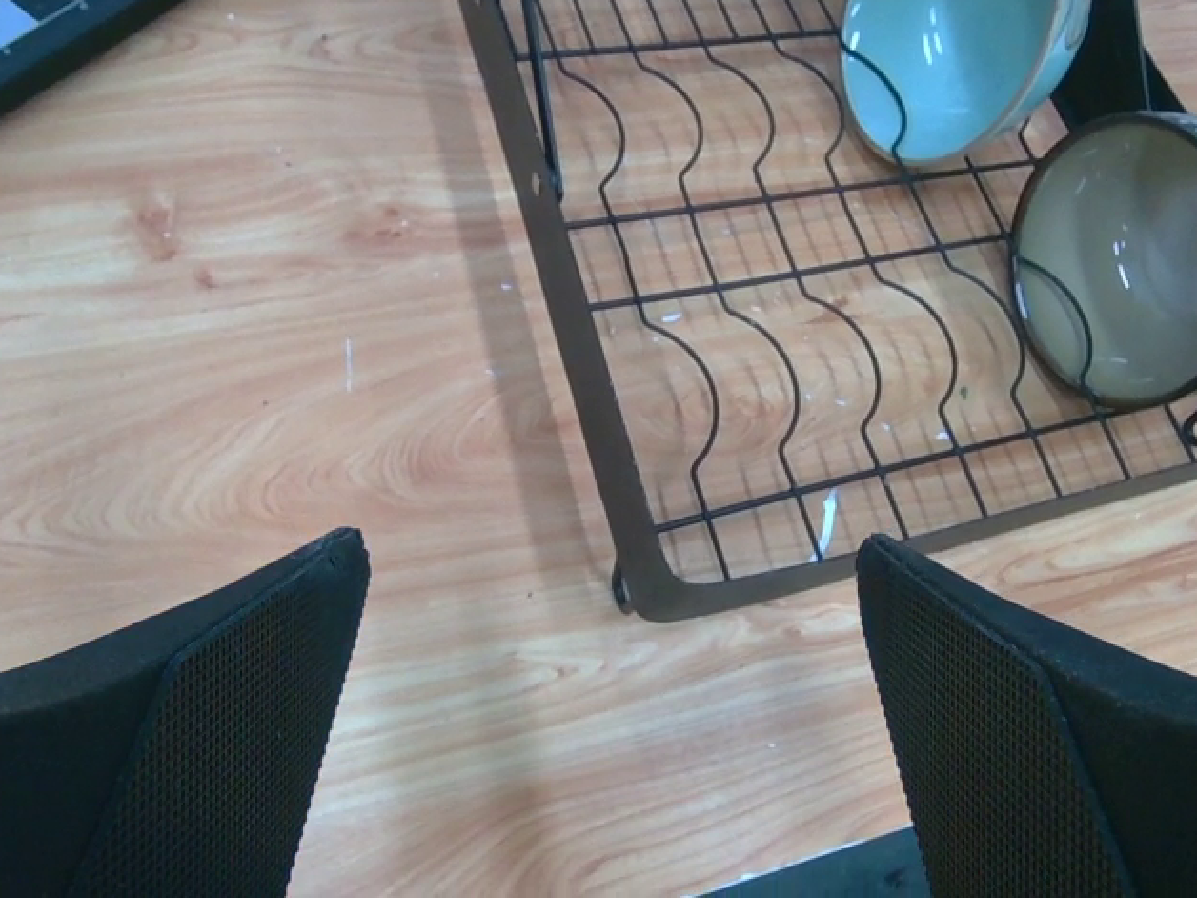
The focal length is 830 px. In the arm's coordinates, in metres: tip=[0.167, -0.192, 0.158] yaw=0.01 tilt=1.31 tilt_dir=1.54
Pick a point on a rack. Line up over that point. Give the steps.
Rack: pixel (818, 403)
Spot straight below the gripper: (531, 683)
Gap right in the image ≈ 0.112 m
Gap up in the image ≈ 0.119 m
Image right, in the arm's axes = (cos(yaw), sin(yaw)) = (cos(0.01), sin(0.01)) = (1.000, 0.010)
Image up, in the arm's axes = (-sin(yaw), cos(yaw)) = (-0.010, 1.000)
Move = gap right × image right + gap up × image up = 0.112 × (1.000, 0.010) + 0.119 × (-0.010, 1.000) = (0.111, 0.120) m
Goal = tip + move = (0.167, -0.192) + (0.111, 0.120) = (0.278, -0.072) m
Distance to move = √(0.111² + 0.120²) = 0.163 m
Lined up before moving (within 0.02 m)? 0.163 ≥ 0.02, so no
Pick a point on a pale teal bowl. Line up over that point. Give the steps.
Pale teal bowl: pixel (969, 44)
Spot straight below the gripper: (531, 683)
Gap right in the image ≈ 0.174 m
Gap up in the image ≈ 0.278 m
Image right, in the arm's axes = (cos(yaw), sin(yaw)) = (cos(0.01), sin(0.01)) = (1.000, 0.010)
Image up, in the arm's axes = (-sin(yaw), cos(yaw)) = (-0.010, 1.000)
Move = gap right × image right + gap up × image up = 0.174 × (1.000, 0.010) + 0.278 × (-0.010, 1.000) = (0.171, 0.280) m
Goal = tip + move = (0.167, -0.192) + (0.171, 0.280) = (0.338, 0.088) m
Distance to move = √(0.171² + 0.280²) = 0.328 m
Lined up before moving (within 0.02 m)? 0.328 ≥ 0.02, so no
